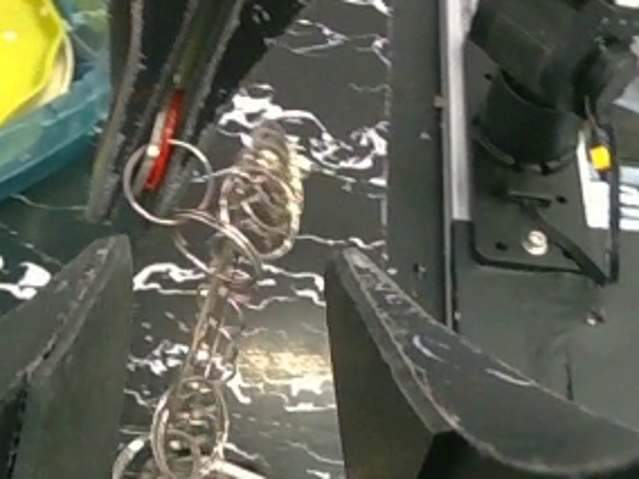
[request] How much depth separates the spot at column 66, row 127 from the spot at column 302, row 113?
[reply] 12.0 cm farther.
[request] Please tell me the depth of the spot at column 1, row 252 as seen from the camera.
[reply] I'd say 50.7 cm.
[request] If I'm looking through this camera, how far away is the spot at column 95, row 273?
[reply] About 12.1 cm.
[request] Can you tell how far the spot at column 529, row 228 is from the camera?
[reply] Maybe 54.4 cm.
